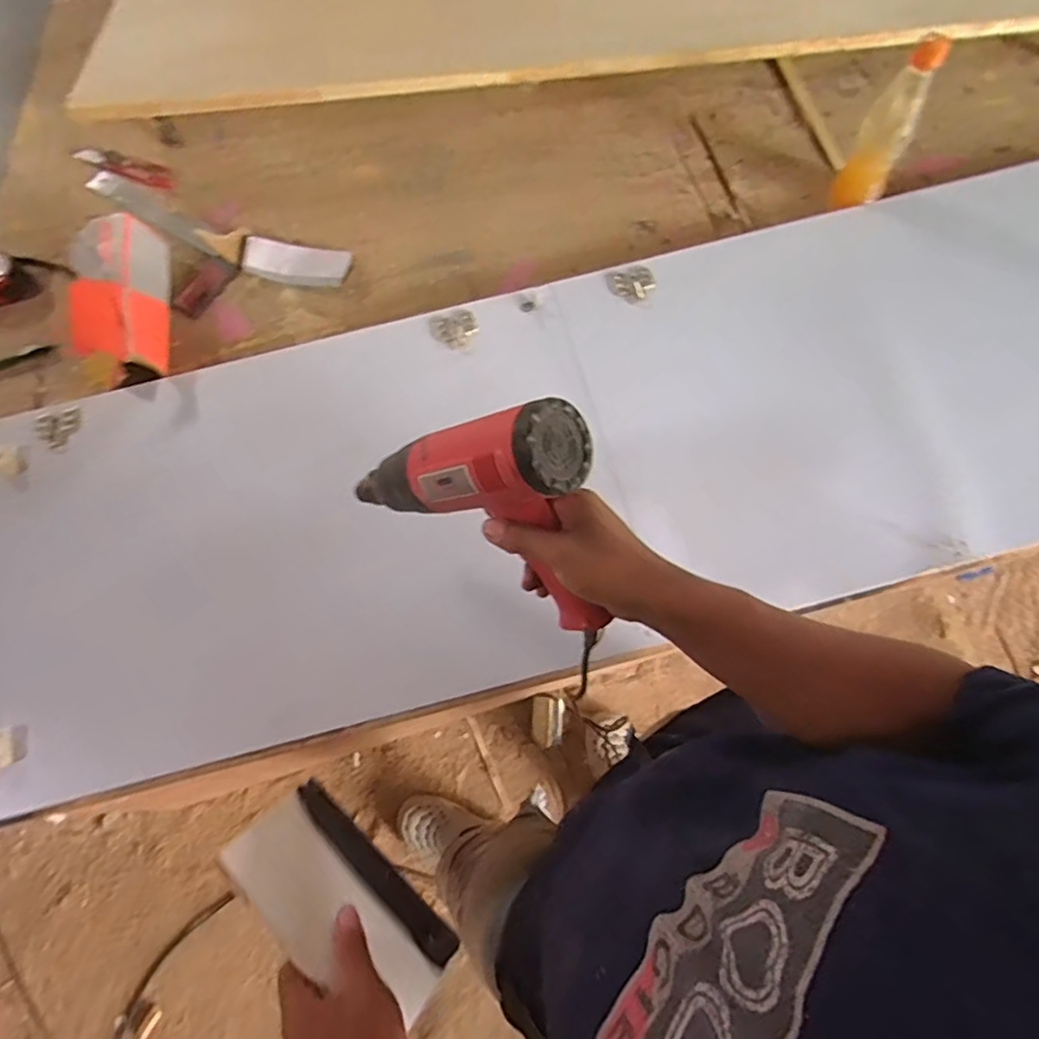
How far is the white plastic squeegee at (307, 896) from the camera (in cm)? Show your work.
Edge pixels: (251, 824), (423, 1013)
Real size parallel to the image plane ≈ 22.7 cm
Size in the image = sqrt((423 - 251)^2 + (1013 - 824)^2) = 256 px
Focal length ≈ 610 px
Depth = focal length * real size / size in the image = 610 * 22.7 / 256 = 54.1 cm
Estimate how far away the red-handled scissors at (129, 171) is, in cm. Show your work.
Edge pixels: (72, 151), (173, 181)
Real size parallel to the image plane ≈ 15.7 cm
Size in the image = sqrt((173 - 72)^2 + (181 - 151)^2) = 105 px
Depth = focal length * real size / size in the image = 610 * 15.7 / 105 = 91.2 cm
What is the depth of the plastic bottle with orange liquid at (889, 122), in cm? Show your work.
Edge pixels: (937, 36), (845, 208)
Real size parallel to the image plane ≈ 23.3 cm
Size in the image = sqrt((937 - 845)^2 + (208 - 36)^2) = 195 px
Depth = focal length * real size / size in the image = 610 * 23.3 / 195 = 72.9 cm
